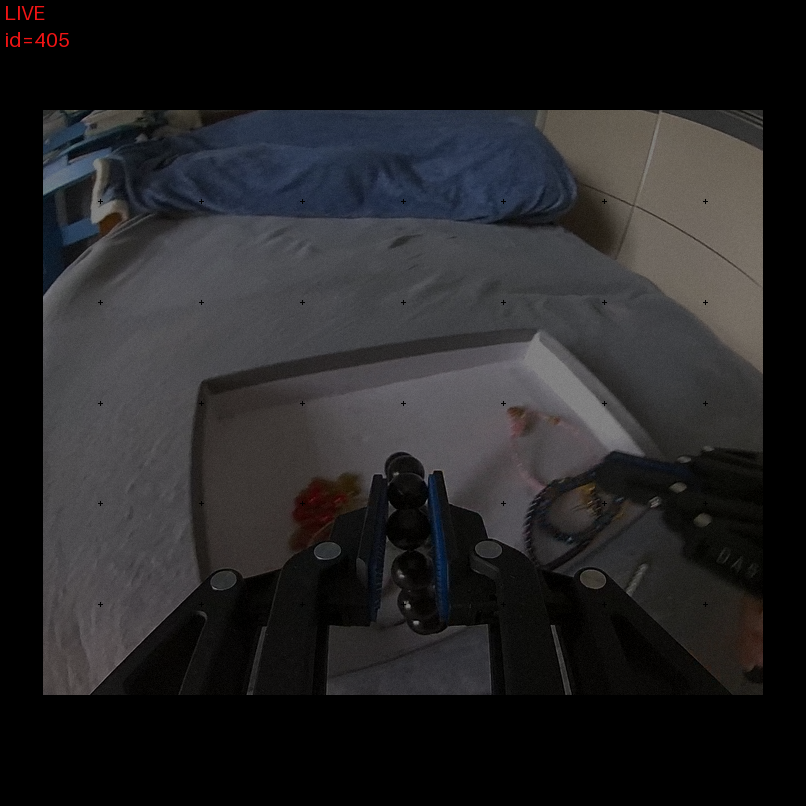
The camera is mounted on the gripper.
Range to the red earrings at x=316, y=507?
181 millimetres

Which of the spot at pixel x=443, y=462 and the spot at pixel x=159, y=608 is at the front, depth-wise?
the spot at pixel x=159, y=608

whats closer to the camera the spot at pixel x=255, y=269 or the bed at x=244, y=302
the bed at x=244, y=302

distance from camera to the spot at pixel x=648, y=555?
177 millimetres

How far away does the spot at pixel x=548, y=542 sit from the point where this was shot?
185 millimetres

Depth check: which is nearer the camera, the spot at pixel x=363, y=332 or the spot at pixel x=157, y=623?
the spot at pixel x=157, y=623

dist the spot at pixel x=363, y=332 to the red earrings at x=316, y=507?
201 millimetres

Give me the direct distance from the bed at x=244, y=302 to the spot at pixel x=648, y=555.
460 millimetres

